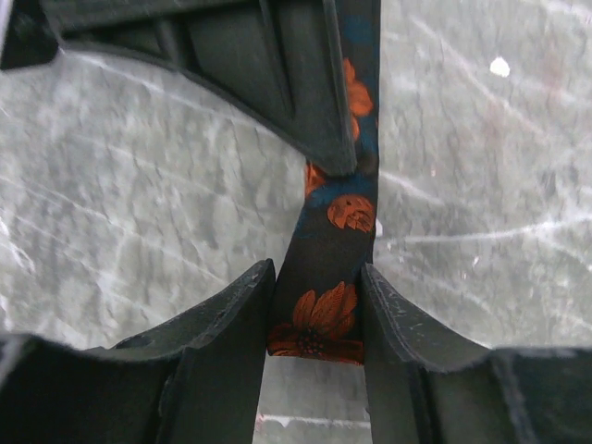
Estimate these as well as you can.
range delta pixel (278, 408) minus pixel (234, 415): 73 mm
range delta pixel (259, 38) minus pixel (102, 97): -75 mm
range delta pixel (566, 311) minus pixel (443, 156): -28 mm
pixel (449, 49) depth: 203 mm
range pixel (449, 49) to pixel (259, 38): 108 mm
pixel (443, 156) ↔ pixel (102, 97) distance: 187 mm
